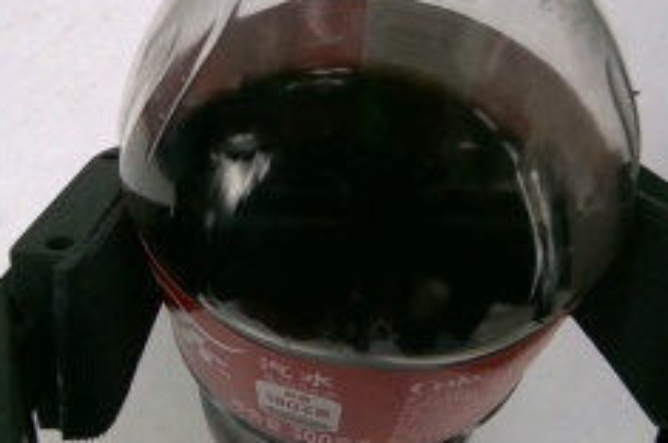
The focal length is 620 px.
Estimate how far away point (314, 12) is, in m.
0.07
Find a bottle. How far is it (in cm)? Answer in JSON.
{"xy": [382, 137], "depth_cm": 6.6}
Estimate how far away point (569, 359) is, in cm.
20.0
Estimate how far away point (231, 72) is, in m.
0.07
